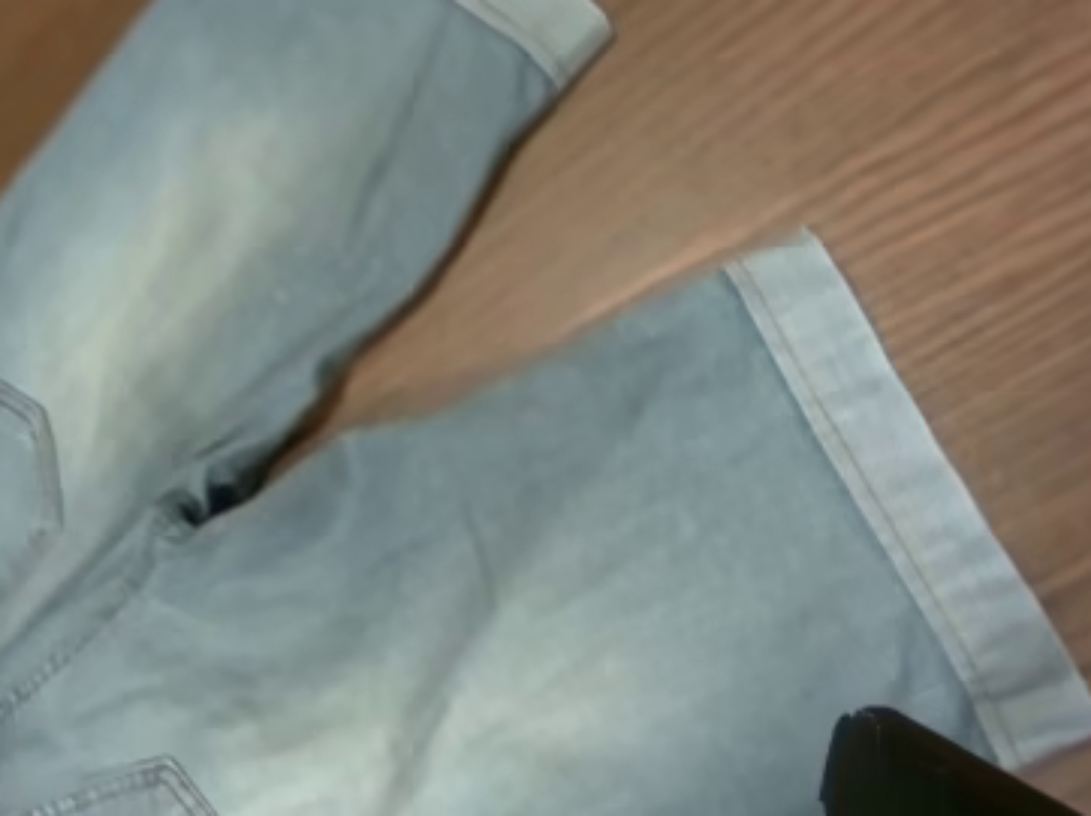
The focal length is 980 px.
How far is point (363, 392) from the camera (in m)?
0.434
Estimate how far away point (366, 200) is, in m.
0.447
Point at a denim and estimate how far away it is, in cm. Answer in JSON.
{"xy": [408, 694], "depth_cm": 40.7}
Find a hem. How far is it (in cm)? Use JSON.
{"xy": [977, 603], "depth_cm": 33.4}
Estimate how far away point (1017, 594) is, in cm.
33.1
